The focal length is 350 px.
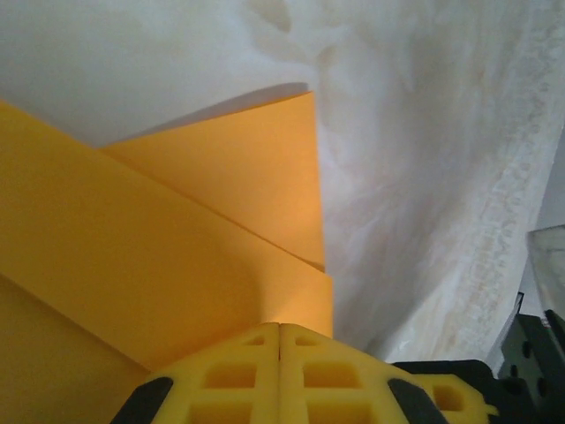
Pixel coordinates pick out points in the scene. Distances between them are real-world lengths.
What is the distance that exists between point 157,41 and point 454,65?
14.3 centimetres

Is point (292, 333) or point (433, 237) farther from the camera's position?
point (433, 237)

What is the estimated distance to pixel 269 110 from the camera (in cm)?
8.2

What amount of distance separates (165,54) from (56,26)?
0.017 m

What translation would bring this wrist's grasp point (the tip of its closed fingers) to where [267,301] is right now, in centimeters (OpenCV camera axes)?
(-0.3, -1.0, 0.3)

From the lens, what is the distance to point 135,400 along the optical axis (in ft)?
0.188

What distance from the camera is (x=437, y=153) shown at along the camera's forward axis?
16.5 cm

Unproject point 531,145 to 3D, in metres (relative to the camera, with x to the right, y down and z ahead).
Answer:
(0.247, -0.067, 0.333)

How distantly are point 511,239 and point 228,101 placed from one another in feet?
1.362

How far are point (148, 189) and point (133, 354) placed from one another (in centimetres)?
3.3

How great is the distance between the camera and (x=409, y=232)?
164 millimetres

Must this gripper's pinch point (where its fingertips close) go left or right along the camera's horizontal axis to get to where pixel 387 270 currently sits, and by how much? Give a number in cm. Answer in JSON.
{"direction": "right", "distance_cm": 5.0}

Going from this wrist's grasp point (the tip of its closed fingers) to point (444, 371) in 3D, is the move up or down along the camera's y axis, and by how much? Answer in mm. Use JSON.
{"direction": "down", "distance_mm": 28}

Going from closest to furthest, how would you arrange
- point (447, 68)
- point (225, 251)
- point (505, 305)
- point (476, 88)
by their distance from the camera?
point (225, 251) → point (447, 68) → point (476, 88) → point (505, 305)

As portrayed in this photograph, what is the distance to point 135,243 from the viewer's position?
64 mm

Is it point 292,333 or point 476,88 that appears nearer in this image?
point 292,333

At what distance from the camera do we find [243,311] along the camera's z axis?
0.294ft

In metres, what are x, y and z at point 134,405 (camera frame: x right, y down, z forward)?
(-0.023, 0.031, 0.056)

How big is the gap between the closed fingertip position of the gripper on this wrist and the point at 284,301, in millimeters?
12

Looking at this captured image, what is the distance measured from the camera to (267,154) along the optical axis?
8.5 cm

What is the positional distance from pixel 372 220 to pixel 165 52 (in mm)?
97

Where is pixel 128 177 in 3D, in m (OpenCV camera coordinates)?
(-0.026, -0.007, 0.060)

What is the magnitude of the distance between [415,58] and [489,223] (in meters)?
0.207

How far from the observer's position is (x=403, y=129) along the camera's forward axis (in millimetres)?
134

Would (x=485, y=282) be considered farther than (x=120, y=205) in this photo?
Yes

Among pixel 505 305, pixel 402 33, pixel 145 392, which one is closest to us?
pixel 145 392

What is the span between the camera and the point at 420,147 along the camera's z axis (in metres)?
0.150
